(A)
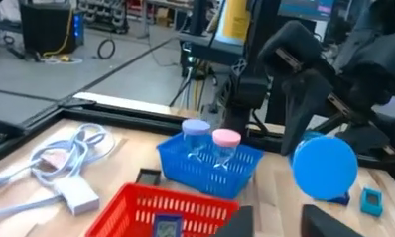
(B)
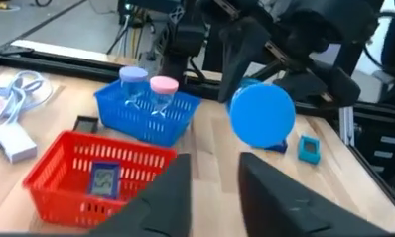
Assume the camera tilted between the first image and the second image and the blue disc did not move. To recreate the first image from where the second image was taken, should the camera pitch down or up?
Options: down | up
up
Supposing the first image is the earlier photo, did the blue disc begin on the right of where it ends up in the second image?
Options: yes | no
yes
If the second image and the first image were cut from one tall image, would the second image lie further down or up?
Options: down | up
down
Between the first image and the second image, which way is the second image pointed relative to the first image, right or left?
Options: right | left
right
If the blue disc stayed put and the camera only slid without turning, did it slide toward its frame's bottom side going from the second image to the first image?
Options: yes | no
no
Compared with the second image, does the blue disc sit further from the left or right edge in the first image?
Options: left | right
left
